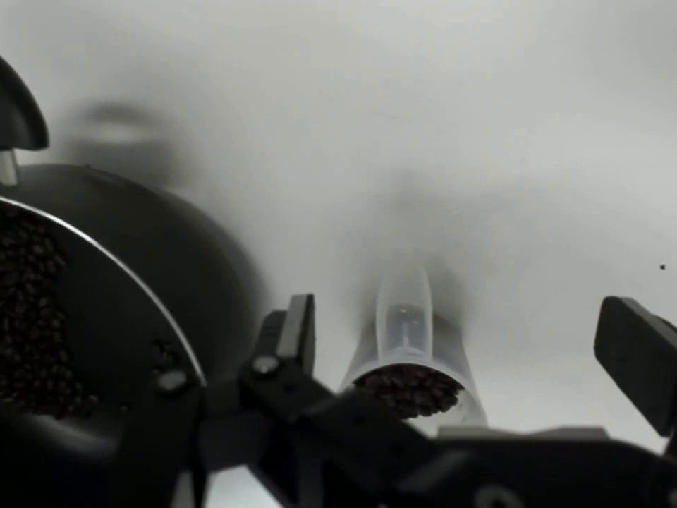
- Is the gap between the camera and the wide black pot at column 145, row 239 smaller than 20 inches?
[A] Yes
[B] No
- A
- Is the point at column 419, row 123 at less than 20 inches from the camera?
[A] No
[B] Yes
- B
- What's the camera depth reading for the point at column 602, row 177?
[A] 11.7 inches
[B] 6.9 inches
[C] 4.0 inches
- A
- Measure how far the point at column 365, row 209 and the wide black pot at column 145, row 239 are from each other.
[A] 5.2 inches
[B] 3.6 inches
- A
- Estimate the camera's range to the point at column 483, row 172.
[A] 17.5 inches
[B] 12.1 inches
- B
